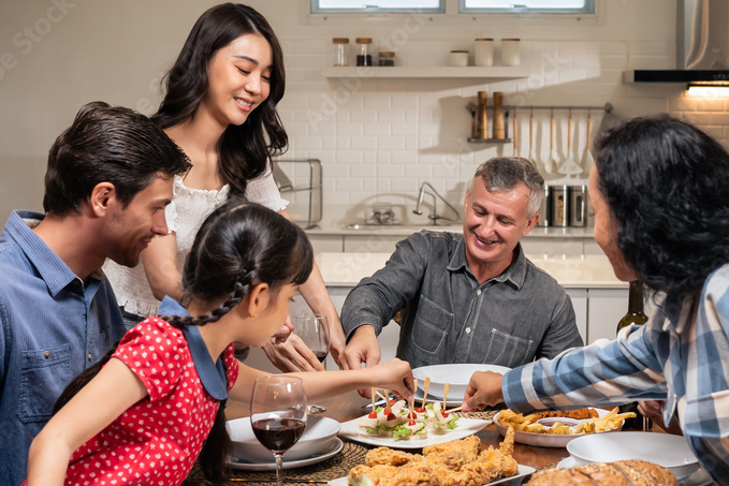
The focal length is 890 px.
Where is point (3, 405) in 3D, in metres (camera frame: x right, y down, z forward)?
(-0.66, 0.30, 1.68)

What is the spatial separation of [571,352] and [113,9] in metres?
5.95

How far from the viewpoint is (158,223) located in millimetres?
1853

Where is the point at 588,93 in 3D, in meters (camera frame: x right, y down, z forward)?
(1.68, -1.12, 6.65)

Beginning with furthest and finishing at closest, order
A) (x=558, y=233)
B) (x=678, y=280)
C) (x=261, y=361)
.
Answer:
(x=558, y=233)
(x=261, y=361)
(x=678, y=280)

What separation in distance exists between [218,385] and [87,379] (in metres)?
0.21

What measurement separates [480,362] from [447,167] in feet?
13.3

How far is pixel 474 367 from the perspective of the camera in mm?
2349

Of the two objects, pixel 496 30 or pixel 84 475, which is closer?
pixel 84 475

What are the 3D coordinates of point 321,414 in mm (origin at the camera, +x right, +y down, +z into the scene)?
(-98, 393, 2044)

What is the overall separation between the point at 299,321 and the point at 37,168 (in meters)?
5.64

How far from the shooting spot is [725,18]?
6236 millimetres

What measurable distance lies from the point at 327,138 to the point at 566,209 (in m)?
1.87

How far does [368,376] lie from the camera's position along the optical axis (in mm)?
1958

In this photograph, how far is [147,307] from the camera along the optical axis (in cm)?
281

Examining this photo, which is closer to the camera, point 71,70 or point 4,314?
point 4,314

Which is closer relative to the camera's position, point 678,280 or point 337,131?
point 678,280

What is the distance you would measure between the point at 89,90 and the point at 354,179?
82.8 inches

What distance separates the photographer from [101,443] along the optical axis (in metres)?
1.48

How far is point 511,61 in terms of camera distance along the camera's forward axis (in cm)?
652

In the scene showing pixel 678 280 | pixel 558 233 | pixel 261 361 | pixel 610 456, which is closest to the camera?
pixel 678 280

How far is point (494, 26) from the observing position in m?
6.71

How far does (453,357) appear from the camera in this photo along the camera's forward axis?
2.90 metres
